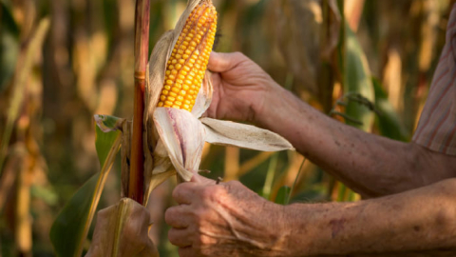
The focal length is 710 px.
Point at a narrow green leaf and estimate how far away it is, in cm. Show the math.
Pixel: (357, 82)
Edges: (346, 23), (365, 130)
Size in the image = sqrt((365 - 346)^2 + (130 - 23)^2) = 109 px
Actual size ≈ 15.8 cm
Distance = focal length * actual size / size in the image = 710 * 15.8 / 109 = 102.9 cm
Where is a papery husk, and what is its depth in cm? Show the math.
Pixel: (243, 136)
Edges: (204, 127), (294, 148)
Size in the image = sqrt((294 - 204)^2 + (148 - 127)^2) = 92 px
Actual size ≈ 9.7 cm
Distance = focal length * actual size / size in the image = 710 * 9.7 / 92 = 74.9 cm
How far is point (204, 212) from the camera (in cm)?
67.7
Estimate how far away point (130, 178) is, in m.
0.70
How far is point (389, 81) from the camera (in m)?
1.37
